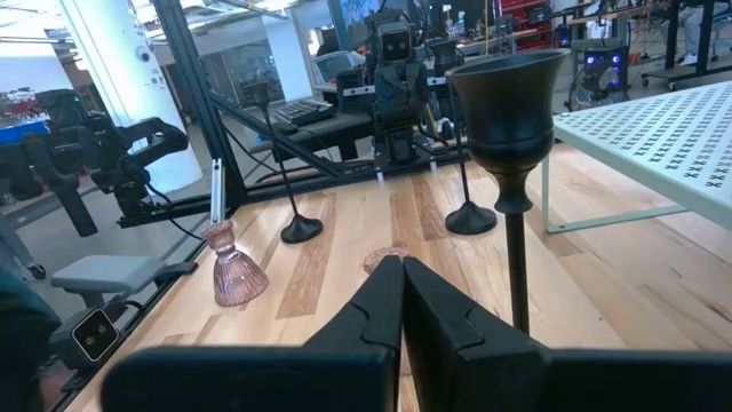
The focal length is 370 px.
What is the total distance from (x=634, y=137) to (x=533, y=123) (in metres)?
0.254

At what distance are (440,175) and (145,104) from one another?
3.695m

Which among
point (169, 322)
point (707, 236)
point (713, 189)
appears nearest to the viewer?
point (713, 189)

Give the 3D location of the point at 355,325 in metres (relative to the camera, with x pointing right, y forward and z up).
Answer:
(-0.002, 0.065, -0.020)

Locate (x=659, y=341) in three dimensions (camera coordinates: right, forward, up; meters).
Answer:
(0.214, 0.271, -0.098)

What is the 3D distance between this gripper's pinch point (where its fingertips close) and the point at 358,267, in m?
0.353

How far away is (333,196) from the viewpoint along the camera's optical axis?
703 mm

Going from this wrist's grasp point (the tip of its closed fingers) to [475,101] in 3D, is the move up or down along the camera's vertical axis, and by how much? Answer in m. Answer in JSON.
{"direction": "up", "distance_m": 0.046}

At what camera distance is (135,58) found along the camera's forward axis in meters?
3.362

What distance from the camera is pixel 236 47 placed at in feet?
12.302

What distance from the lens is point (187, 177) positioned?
3557 millimetres

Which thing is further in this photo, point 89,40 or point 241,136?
point 89,40

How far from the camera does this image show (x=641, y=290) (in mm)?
320

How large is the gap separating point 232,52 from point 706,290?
415.9cm

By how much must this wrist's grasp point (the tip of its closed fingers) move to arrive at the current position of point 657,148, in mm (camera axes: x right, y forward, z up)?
(195, 152, 60)

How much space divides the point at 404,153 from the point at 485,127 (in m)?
0.639

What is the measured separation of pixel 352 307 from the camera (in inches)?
2.85

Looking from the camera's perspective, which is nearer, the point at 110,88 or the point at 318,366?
the point at 318,366

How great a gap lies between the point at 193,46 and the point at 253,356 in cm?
77.4

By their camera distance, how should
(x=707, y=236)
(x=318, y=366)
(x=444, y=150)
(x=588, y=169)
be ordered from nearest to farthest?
1. (x=318, y=366)
2. (x=707, y=236)
3. (x=588, y=169)
4. (x=444, y=150)

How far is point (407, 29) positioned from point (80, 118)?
2.084 ft

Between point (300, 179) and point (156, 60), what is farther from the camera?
point (156, 60)

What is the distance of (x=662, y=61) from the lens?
3.466 m

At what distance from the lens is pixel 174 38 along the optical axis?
2.163 feet

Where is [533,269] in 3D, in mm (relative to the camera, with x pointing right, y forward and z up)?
(170, 379, -63)

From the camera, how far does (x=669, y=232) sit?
382 mm

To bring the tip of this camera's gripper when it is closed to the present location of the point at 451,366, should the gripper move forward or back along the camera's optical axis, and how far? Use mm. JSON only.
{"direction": "back", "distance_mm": 47}
